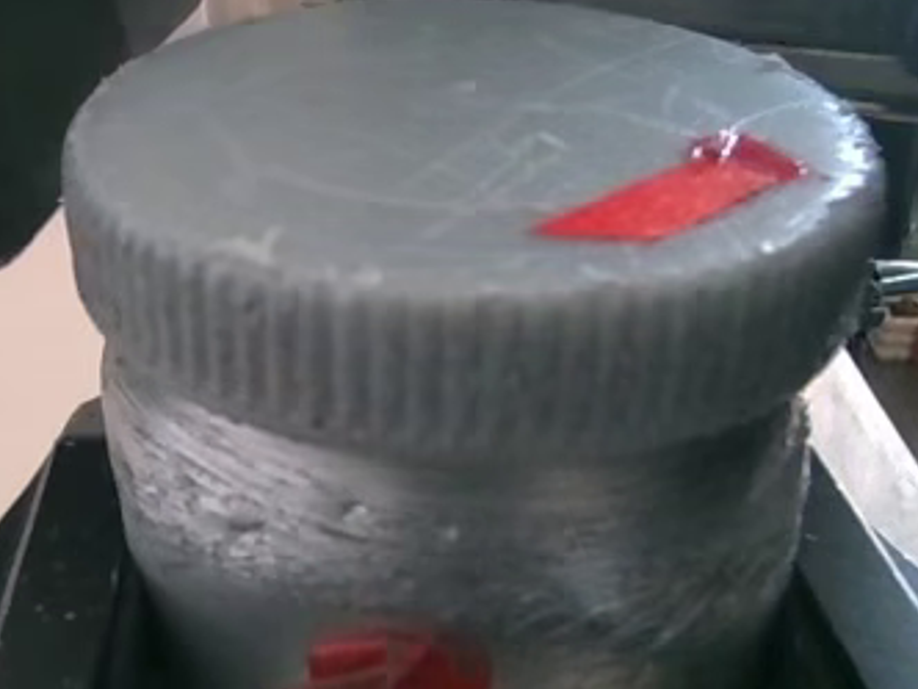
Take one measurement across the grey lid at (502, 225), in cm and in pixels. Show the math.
Real span ≈ 4.2 cm
Opposite edges: (70, 225), (877, 225)
Span in the image = 877 - 70 = 807 px
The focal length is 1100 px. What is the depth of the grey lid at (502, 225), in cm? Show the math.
Depth = focal length · real span / span in the image = 1100 · 4.2 / 807 = 5.7 cm
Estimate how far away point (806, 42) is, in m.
0.096
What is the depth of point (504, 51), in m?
0.072
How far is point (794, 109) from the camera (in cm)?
6.3
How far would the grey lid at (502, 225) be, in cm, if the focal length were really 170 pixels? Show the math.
Depth = focal length · real span / span in the image = 170 · 4.2 / 807 = 0.9 cm
